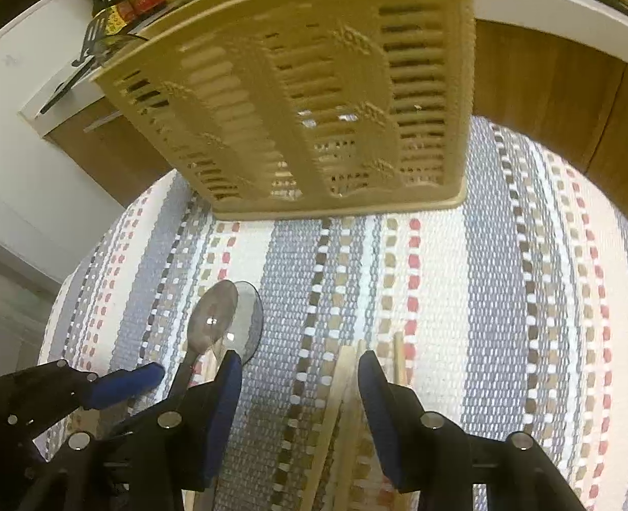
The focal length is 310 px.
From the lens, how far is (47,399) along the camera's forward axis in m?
0.118

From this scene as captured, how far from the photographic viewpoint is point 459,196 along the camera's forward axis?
182 mm

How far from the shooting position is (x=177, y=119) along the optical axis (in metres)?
0.146

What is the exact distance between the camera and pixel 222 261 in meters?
0.217

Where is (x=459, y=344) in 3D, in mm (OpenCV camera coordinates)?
(77, 44, 147)

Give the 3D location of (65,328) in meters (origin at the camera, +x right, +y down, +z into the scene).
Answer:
(-0.258, 0.069, 0.245)

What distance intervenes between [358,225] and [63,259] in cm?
71.0

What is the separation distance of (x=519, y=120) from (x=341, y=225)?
1.040 ft

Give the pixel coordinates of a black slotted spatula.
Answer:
(92, 47)

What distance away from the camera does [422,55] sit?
102 millimetres

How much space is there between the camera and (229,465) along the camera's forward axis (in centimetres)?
14.6

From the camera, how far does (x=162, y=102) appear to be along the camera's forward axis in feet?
0.441

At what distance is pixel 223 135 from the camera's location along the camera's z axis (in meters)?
0.155

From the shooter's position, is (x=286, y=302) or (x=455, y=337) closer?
(x=455, y=337)

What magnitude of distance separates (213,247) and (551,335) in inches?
9.04

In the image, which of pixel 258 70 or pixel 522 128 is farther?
pixel 522 128

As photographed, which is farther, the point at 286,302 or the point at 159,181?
the point at 159,181
